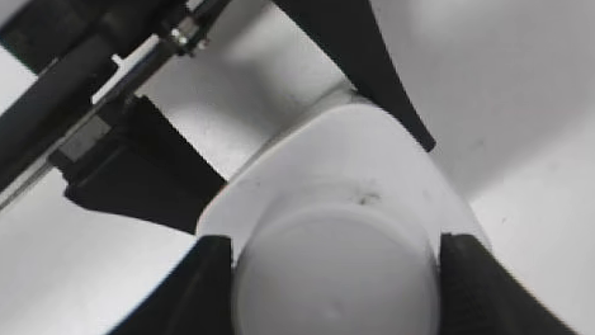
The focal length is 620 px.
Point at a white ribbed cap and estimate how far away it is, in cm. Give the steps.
Position in the image: (333, 306)
Edge pixels: (234, 300), (438, 300)
Size in the image = 438 − 234 = 204 px
True size ≈ 3.5 cm
Distance from the camera = focal length × true size / size in the image = 620 × 3.5 / 204 = 10.6 cm
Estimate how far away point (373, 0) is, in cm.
22.3
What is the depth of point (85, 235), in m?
0.252
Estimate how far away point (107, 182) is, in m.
0.160
